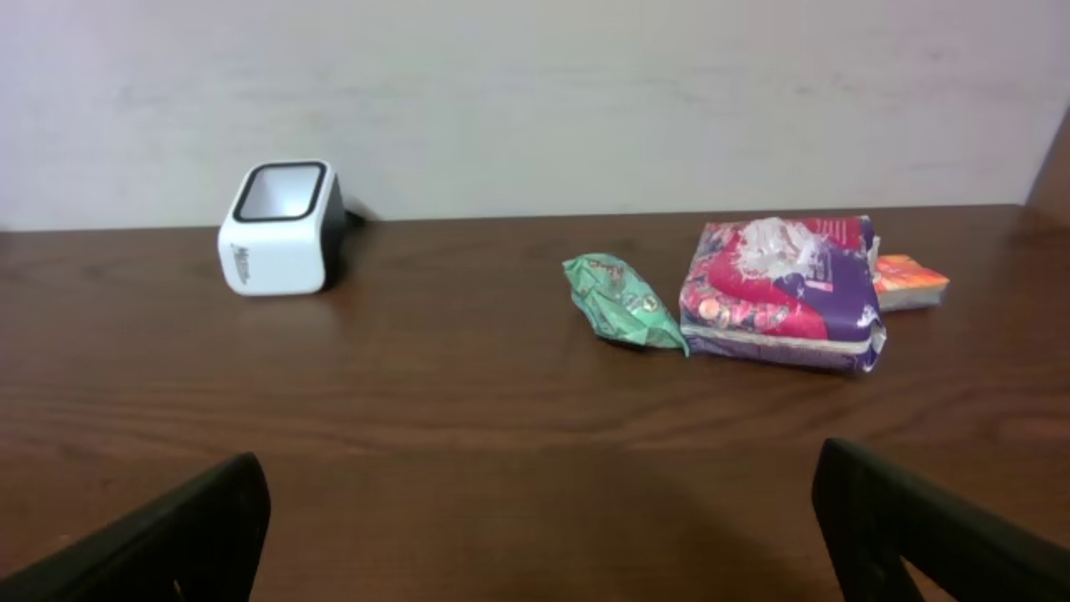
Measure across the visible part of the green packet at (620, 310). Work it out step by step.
Physical size ≈ 5.3 cm
Edge pixels: (594, 331), (651, 288)
Apparent size = √((651 - 594)² + (331 - 288)²) = 71 px
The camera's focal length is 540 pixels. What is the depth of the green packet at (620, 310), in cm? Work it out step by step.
Distance = focal length · physical size / apparent size = 540 · 5.3 / 71 = 40.3 cm
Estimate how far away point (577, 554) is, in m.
0.260
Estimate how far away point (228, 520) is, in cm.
8.2
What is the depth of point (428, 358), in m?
0.397
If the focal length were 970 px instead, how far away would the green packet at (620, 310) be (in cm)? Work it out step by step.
Distance = focal length · physical size / apparent size = 970 · 5.3 / 71 = 72.4 cm
